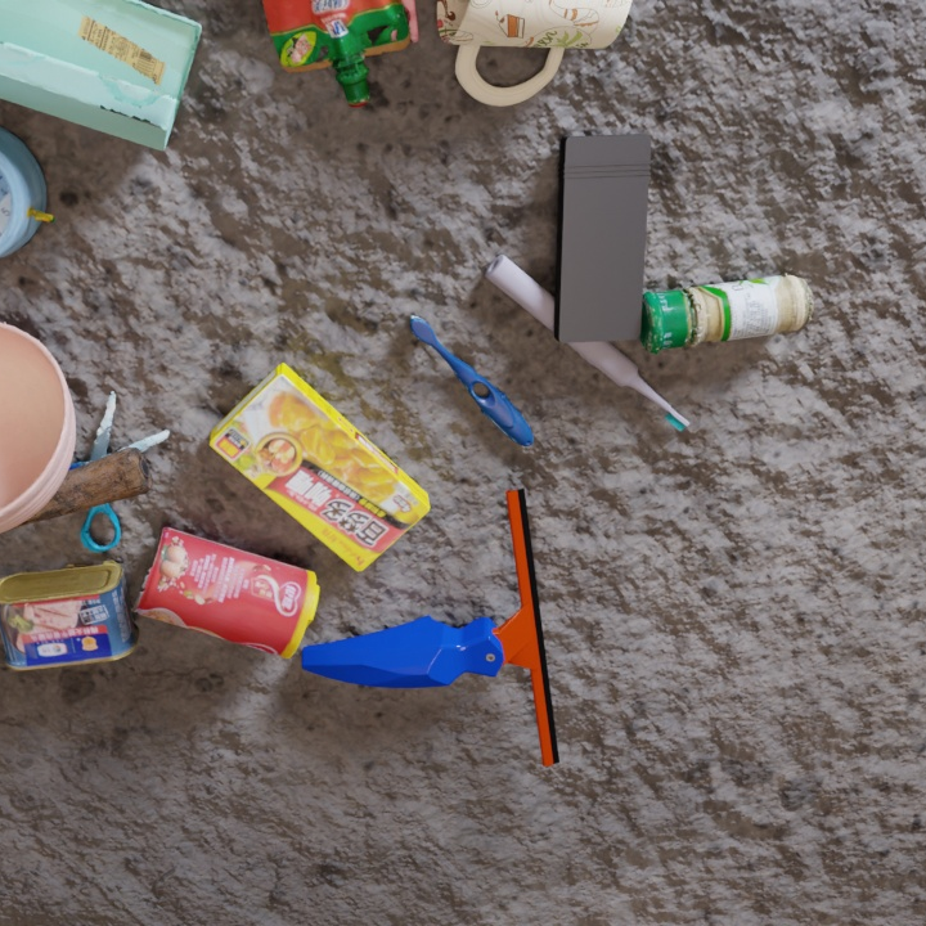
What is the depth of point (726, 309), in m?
0.774
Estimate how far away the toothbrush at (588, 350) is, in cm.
81.5
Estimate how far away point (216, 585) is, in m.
0.830
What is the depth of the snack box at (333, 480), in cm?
84.6
